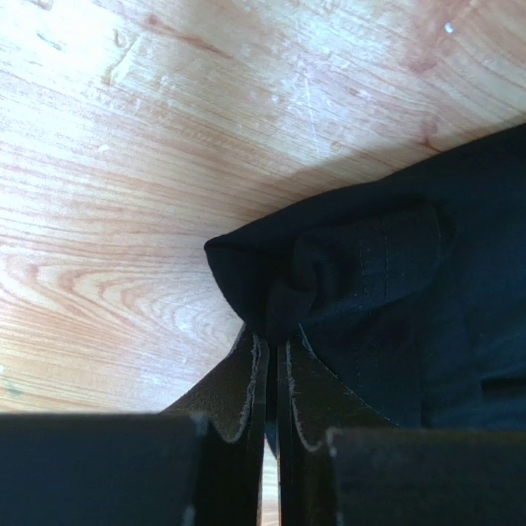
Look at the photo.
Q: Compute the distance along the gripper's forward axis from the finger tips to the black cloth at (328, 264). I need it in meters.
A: 0.007 meters
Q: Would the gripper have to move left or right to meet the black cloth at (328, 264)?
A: Right
